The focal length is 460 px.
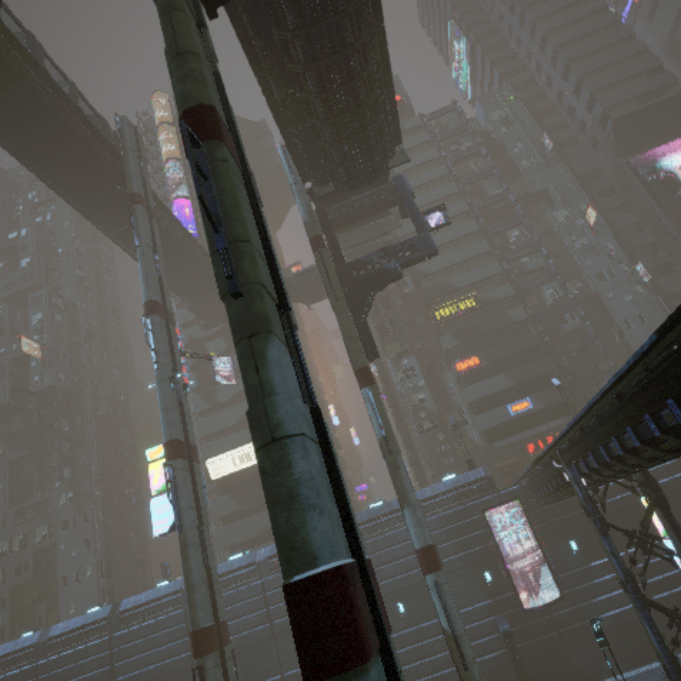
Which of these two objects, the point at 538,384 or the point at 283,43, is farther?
the point at 538,384

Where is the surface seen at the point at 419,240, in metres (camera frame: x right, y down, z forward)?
(4.75, -5.83, 26.99)

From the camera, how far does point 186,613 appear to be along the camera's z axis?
33.1 m

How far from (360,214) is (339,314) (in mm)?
9849

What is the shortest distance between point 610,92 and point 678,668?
5846 centimetres

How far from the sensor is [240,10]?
18.0 metres

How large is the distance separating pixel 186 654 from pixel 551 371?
38.1 m

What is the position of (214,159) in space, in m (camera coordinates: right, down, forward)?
(-2.31, -3.37, 8.93)

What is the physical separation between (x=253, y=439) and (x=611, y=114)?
61139 mm

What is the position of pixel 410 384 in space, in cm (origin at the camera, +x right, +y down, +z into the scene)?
(742, 469, 4676)

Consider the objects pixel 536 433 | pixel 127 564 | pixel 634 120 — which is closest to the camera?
pixel 536 433

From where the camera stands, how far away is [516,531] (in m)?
29.8

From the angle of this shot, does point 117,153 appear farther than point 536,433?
No

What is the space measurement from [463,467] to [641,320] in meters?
24.1

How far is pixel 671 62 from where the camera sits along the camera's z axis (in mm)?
73985

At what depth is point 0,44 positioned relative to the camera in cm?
2741

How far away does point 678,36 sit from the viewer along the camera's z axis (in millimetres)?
70970

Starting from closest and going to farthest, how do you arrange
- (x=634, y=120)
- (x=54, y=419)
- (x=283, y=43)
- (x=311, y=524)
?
(x=311, y=524) → (x=283, y=43) → (x=634, y=120) → (x=54, y=419)

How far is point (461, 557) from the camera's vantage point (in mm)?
29820

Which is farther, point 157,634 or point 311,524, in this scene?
point 157,634

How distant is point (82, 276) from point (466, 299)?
57062 millimetres

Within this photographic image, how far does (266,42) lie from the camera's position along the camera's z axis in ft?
61.4

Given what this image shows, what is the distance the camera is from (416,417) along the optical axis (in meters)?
45.6
